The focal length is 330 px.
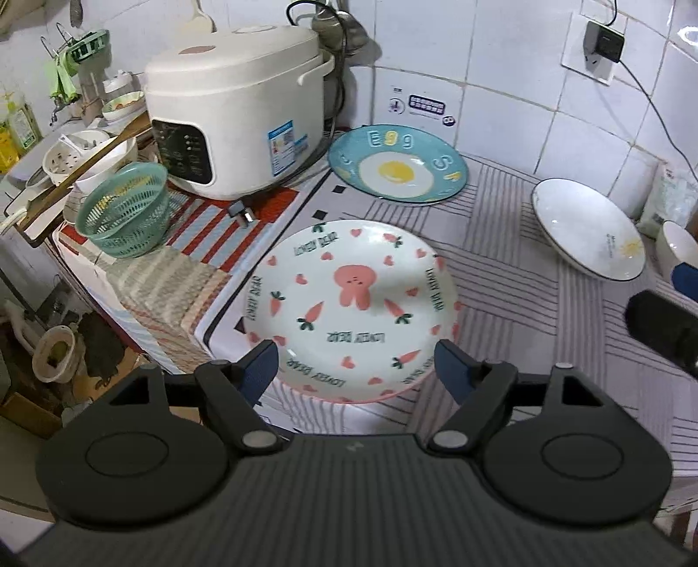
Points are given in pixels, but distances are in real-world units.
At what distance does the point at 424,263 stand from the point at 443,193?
13.7cm

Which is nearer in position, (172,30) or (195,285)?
(195,285)

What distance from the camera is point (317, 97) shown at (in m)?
0.410

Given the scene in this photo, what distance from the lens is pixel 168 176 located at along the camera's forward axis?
41.1 centimetres

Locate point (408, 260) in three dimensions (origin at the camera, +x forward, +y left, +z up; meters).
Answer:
(0.346, -0.063, 0.012)

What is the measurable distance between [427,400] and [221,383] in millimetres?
222

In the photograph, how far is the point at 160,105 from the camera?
1.017 feet

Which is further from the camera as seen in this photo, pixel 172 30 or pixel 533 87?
pixel 172 30

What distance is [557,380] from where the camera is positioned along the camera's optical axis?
76 millimetres

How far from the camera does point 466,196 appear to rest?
17.24 inches

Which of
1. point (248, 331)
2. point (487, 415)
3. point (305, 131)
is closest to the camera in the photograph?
point (487, 415)

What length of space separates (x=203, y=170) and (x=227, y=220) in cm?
7.6

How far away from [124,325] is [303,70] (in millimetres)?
533

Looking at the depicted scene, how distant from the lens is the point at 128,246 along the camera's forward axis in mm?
331

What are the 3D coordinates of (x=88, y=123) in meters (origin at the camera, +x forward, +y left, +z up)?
(0.623, 0.734, 0.417)

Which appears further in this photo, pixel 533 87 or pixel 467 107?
pixel 467 107

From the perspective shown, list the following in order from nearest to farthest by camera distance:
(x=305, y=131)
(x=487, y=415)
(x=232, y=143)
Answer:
(x=487, y=415) < (x=232, y=143) < (x=305, y=131)

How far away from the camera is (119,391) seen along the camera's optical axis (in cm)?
6.9

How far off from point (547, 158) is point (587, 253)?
0.190 metres

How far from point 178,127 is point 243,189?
12.0 centimetres

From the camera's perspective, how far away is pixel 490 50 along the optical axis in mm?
368

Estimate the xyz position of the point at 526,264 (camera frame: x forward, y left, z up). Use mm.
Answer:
(357, -217, 8)

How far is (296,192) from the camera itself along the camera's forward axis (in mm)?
440
